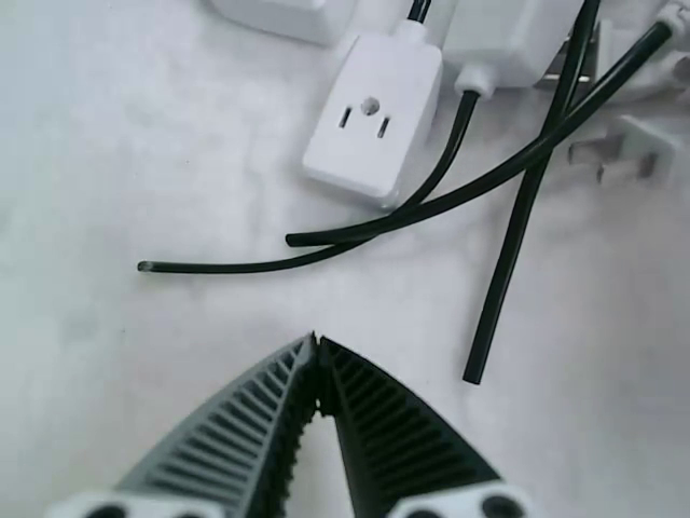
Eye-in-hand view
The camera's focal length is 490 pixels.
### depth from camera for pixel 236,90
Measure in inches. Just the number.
6.0

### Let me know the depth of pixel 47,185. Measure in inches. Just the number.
6.3

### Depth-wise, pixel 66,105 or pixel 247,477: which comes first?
pixel 247,477

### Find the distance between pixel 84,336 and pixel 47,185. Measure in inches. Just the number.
2.0

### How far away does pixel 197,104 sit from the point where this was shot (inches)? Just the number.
6.1

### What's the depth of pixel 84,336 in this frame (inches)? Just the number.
5.9

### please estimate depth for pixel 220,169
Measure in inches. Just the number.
5.9

